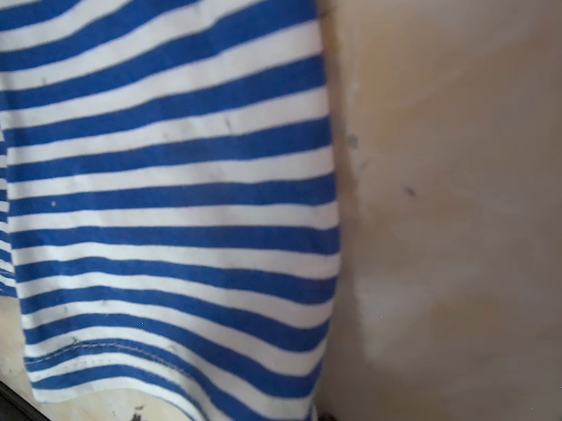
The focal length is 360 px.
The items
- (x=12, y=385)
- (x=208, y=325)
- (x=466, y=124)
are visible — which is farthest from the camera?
(x=12, y=385)

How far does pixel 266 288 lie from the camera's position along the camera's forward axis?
0.08 meters

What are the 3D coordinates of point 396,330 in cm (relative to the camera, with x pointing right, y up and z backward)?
(2.3, -2.3, -7.5)

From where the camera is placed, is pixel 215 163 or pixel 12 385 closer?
pixel 215 163

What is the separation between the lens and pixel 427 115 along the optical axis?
0.199 ft

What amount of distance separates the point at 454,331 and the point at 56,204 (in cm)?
10.4

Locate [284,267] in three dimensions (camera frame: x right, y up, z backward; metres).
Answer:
(0.000, -0.011, -0.074)

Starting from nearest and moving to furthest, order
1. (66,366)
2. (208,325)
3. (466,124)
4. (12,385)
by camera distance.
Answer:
(466,124) → (208,325) → (66,366) → (12,385)

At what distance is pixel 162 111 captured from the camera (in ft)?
0.25

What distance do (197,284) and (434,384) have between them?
0.06m

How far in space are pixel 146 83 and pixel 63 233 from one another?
5.6cm

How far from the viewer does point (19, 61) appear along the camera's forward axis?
0.283ft

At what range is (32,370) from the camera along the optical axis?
0.12 metres

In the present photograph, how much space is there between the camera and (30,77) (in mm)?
87

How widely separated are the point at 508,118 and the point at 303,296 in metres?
0.04

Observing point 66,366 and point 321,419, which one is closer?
point 321,419

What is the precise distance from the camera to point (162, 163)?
0.08m

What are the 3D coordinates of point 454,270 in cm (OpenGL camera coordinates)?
(3.0, -1.0, -6.6)

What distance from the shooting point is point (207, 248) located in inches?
3.19

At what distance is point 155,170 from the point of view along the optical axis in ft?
0.26

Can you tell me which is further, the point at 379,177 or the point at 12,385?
the point at 12,385

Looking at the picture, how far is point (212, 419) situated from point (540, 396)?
0.222 ft

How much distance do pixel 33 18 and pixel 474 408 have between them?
0.13 meters
